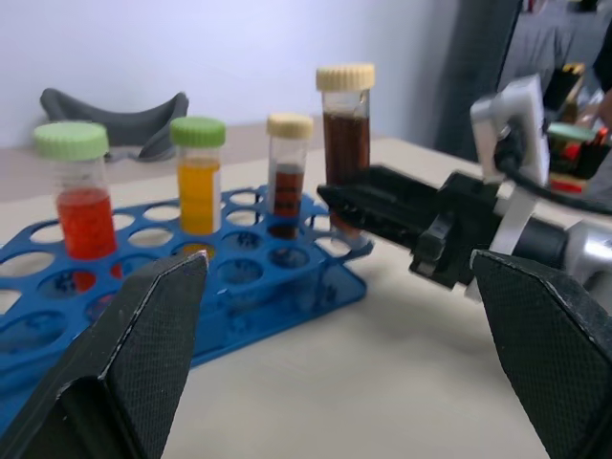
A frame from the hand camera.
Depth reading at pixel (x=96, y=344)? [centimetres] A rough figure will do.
around 6 centimetres

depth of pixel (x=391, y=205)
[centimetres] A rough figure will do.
around 23 centimetres

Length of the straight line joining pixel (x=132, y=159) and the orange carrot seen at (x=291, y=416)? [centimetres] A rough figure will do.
orange carrot not visible

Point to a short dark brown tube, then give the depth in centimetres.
(x=287, y=171), 28 centimetres

